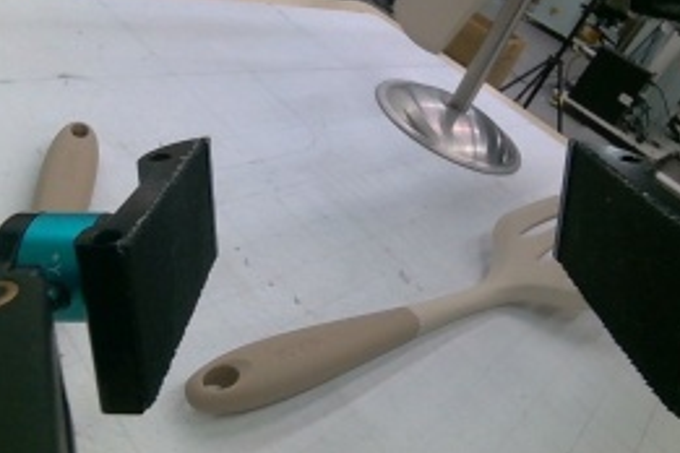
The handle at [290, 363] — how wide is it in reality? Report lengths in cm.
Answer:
2.1 cm
